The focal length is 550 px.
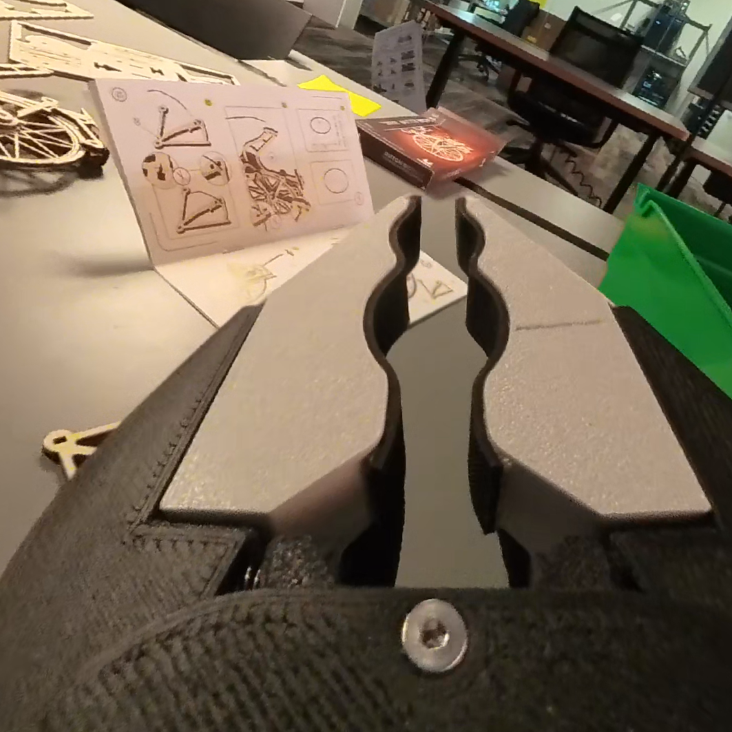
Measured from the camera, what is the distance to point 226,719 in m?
0.054

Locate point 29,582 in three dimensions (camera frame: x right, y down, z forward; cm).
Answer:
(-3.4, 2.1, 6.9)

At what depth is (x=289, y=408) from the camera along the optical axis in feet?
0.270

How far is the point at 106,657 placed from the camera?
5.9 centimetres

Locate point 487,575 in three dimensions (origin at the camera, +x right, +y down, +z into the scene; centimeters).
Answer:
(4.3, 6.5, 19.8)

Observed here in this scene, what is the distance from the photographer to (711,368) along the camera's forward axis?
7.01 inches

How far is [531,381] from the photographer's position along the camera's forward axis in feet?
0.266

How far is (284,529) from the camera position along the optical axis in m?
0.071

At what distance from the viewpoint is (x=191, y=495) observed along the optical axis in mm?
74

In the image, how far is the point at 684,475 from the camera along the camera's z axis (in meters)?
0.068

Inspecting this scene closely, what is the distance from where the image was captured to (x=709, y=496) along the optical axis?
0.066 meters

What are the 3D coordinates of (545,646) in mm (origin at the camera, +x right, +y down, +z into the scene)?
(17, 24, 54)
